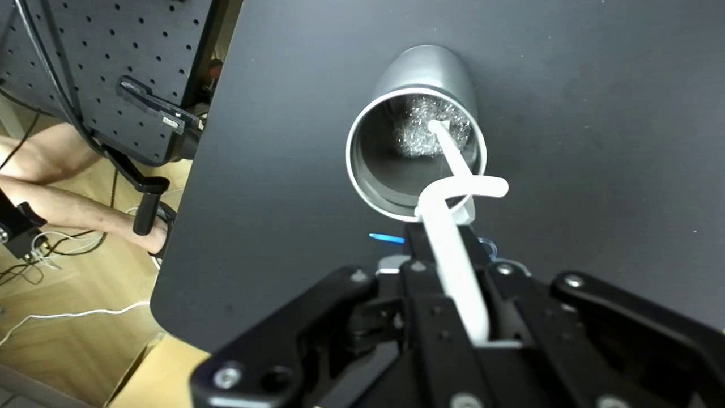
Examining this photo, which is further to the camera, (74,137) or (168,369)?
(168,369)

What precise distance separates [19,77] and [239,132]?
297 mm

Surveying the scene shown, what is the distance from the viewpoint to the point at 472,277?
129 mm

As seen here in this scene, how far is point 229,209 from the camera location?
0.564 metres

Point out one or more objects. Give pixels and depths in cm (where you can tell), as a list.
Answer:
- flask (427,65)
- white brush (453,249): 14.0 cm

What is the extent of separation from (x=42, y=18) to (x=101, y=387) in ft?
6.967

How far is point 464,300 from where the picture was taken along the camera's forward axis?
121 millimetres

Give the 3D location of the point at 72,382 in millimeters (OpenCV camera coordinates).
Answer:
(-1451, 874, 2065)

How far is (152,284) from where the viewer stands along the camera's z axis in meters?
1.704

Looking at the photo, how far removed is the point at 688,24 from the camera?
0.391 meters

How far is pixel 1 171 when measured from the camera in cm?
89.4

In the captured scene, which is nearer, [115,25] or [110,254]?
[115,25]

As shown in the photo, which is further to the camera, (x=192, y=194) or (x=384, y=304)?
(x=192, y=194)

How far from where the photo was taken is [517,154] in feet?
1.536

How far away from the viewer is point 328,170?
0.514m

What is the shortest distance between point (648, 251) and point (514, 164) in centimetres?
19.6

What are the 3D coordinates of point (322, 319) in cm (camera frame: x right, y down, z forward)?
(-1.0, 2.8, 10.1)

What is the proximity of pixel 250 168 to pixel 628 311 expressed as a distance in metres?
0.481
